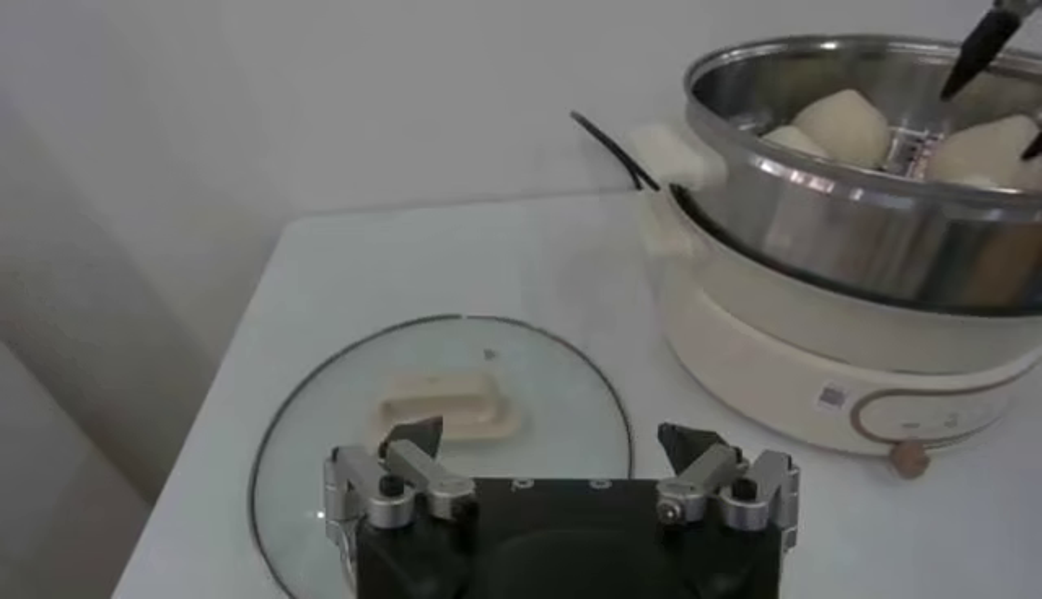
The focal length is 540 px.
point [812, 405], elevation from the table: 4.8cm
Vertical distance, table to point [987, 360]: 10.3cm
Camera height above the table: 34.9cm
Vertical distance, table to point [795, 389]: 5.7cm
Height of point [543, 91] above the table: 13.4cm
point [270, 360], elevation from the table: 0.0cm
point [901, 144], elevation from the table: 15.1cm
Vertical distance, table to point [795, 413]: 3.6cm
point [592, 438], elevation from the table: 0.0cm
